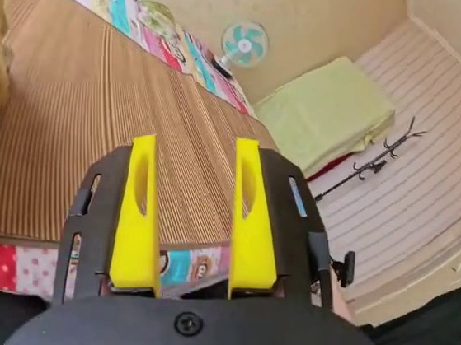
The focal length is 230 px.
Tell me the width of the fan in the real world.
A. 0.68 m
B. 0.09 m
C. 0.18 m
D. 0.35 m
D
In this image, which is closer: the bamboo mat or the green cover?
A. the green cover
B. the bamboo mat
B
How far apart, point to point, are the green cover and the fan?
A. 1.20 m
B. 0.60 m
A
